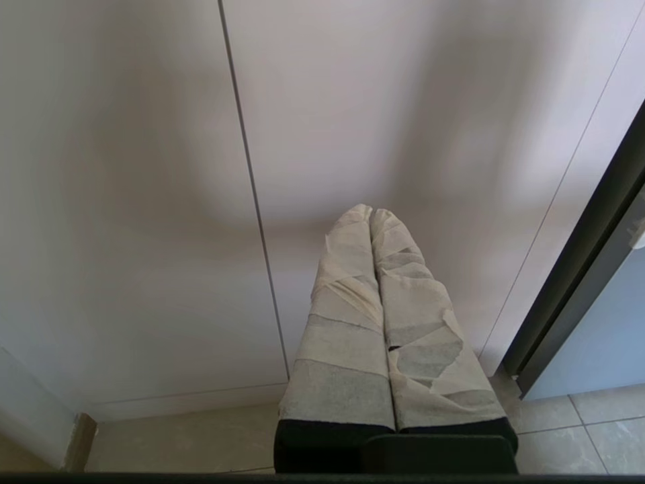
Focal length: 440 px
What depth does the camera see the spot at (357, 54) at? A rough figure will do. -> Seen from the camera, the spot at (357, 54) lies at a depth of 0.48 meters.
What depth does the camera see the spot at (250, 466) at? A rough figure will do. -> Seen from the camera, the spot at (250, 466) lies at a depth of 1.00 meters.
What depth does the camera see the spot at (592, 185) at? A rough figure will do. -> Seen from the camera, the spot at (592, 185) lies at a depth of 0.68 meters.
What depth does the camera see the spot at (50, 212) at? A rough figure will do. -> Seen from the camera, the spot at (50, 212) lies at a depth of 0.57 meters.
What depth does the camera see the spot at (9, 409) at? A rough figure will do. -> Seen from the camera, the spot at (9, 409) lies at a depth of 0.77 meters.
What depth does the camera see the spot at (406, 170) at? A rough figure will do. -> Seen from the camera, the spot at (406, 170) lies at a depth of 0.61 meters.
